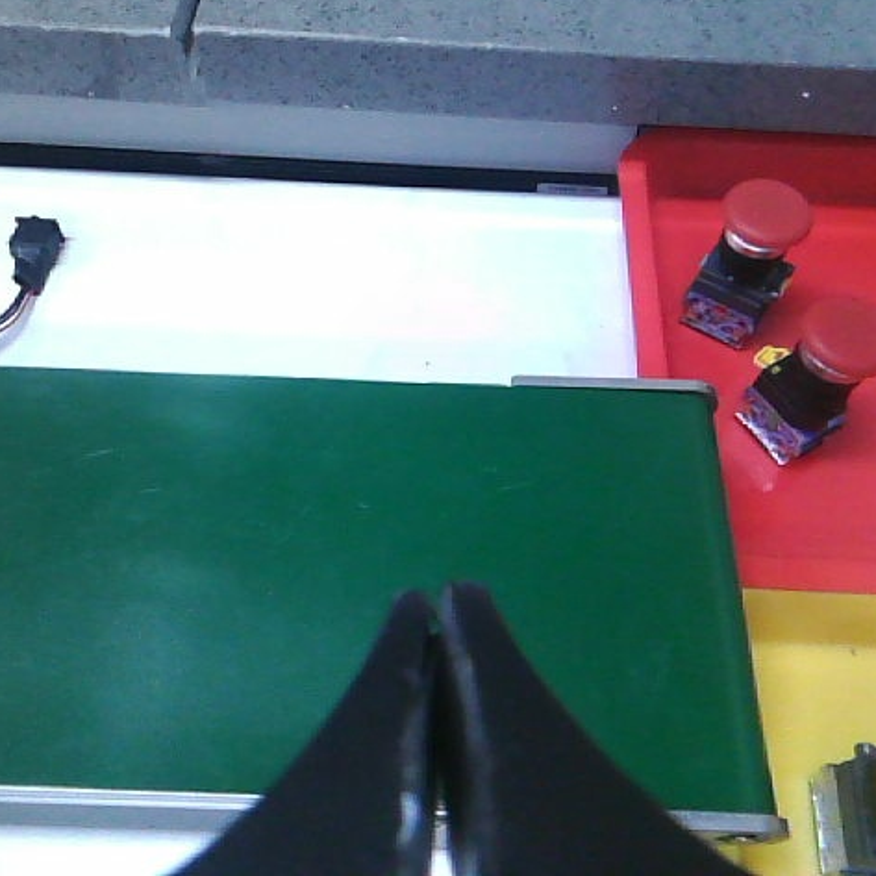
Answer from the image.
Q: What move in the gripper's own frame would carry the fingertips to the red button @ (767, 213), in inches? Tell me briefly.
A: Move 5.3 inches right, 0.5 inches up and 11.5 inches forward.
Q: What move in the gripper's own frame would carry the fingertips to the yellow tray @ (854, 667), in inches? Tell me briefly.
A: Move 6.4 inches right, 5.9 inches down and 8.1 inches forward.
